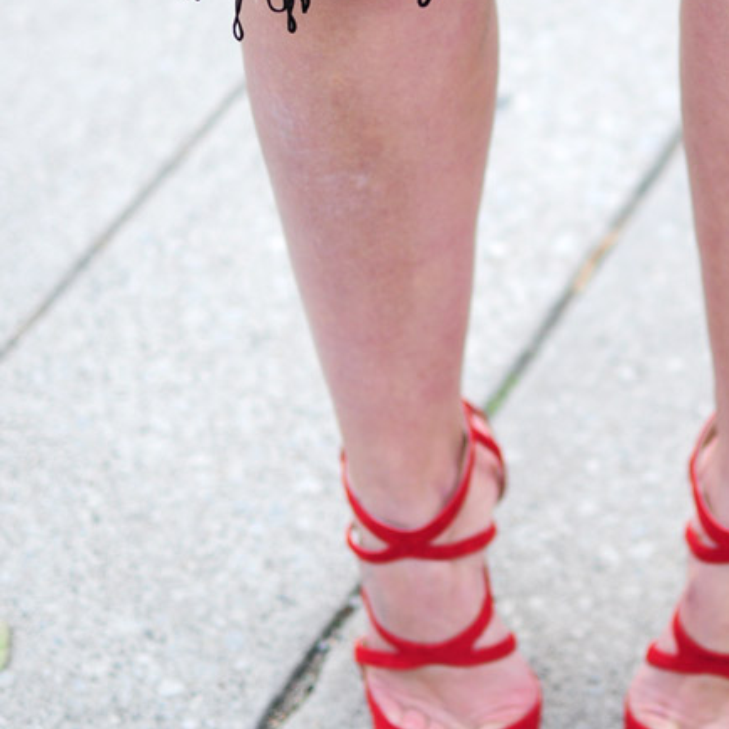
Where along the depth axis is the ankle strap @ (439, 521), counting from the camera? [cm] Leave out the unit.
108.3
